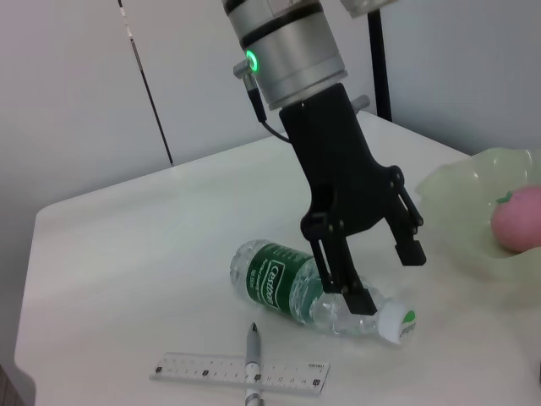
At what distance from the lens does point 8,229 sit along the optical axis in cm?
83.4

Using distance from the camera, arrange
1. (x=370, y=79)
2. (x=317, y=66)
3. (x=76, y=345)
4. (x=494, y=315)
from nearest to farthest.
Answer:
(x=317, y=66), (x=494, y=315), (x=76, y=345), (x=370, y=79)

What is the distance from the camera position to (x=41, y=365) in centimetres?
48.4

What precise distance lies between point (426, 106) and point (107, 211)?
527mm

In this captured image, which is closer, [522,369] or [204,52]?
[522,369]

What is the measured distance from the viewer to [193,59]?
83.1 centimetres

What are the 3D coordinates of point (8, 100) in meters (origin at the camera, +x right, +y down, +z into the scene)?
(-0.393, -0.152, 0.757)

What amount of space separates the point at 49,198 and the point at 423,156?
0.589 meters

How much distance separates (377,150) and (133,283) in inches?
16.10

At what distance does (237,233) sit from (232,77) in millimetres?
342

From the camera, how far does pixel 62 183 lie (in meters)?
0.836

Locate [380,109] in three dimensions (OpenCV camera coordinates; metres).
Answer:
(0.199, -0.180, 0.978)

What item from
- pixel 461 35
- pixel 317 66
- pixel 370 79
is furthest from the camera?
pixel 370 79

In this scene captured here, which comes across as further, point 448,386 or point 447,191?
point 447,191

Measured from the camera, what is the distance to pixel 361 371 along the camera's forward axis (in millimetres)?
404

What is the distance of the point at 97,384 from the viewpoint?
0.447 m

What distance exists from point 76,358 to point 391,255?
0.324 m

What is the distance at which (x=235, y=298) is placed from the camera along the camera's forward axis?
518 millimetres

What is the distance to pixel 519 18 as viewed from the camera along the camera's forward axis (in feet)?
1.909

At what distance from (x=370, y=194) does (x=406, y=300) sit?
0.160 m

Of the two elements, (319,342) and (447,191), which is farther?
(447,191)

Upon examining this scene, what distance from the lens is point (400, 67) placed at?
87.5 centimetres

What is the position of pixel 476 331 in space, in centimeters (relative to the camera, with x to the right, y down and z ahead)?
(16.2, 10.3, 41.8)
